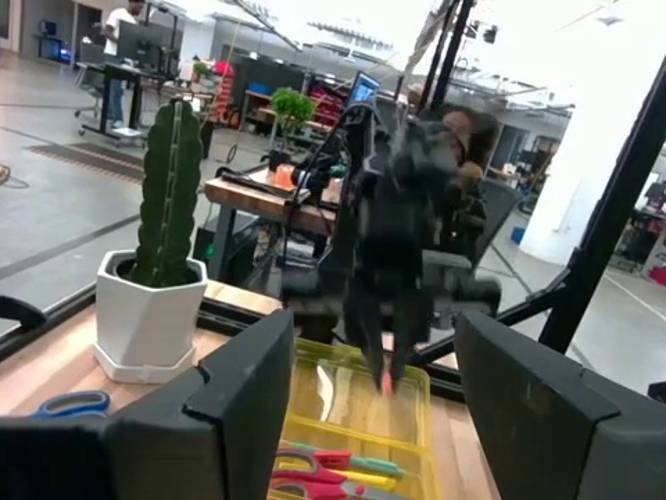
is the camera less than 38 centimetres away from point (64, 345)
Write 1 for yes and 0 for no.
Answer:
0
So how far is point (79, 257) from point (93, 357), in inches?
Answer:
100.0 inches
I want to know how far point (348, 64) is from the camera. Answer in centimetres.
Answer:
525.7 centimetres
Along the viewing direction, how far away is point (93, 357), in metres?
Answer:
0.619 metres
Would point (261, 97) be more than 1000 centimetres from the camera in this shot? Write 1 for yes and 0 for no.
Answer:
0
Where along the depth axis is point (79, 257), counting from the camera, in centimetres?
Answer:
282.6 centimetres
